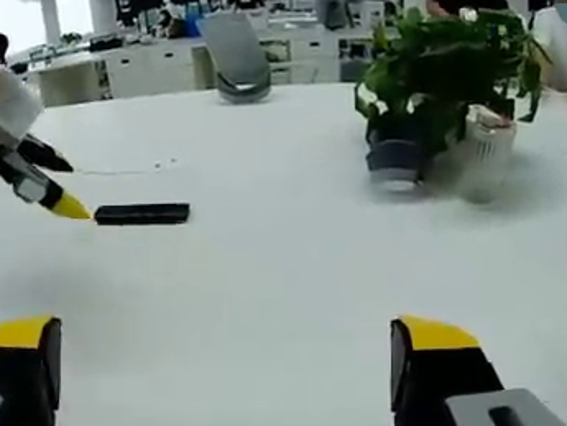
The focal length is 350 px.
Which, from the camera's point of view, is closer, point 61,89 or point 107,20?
point 61,89

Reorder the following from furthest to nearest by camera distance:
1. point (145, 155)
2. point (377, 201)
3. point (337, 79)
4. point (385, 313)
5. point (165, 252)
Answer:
point (337, 79)
point (145, 155)
point (377, 201)
point (165, 252)
point (385, 313)

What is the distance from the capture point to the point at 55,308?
334 millimetres

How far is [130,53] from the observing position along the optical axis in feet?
7.625

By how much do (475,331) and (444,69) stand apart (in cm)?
38.8

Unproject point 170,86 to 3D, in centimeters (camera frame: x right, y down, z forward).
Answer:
(-87.0, -98.1, 247.3)

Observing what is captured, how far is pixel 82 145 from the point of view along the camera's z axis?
0.751m

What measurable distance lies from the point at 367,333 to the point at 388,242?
5.87 inches

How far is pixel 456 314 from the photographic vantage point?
33.6 centimetres

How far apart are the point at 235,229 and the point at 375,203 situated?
0.213 metres

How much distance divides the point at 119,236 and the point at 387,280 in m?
0.363

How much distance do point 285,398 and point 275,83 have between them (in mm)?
2429

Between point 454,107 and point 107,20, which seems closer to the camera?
point 454,107

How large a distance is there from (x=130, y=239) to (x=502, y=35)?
0.669 metres

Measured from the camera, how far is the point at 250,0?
13.495 ft

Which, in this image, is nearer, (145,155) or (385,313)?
(385,313)

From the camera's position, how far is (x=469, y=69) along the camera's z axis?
0.471 meters

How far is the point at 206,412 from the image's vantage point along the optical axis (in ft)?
0.842

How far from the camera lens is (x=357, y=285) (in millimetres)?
385

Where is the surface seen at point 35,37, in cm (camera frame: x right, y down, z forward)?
(-356.6, -251.5, 362.9)

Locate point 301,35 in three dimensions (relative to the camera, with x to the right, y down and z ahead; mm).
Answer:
(167, -1277, 2299)

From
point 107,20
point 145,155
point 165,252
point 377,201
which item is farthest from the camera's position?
point 107,20

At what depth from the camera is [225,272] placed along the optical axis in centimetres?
40.4
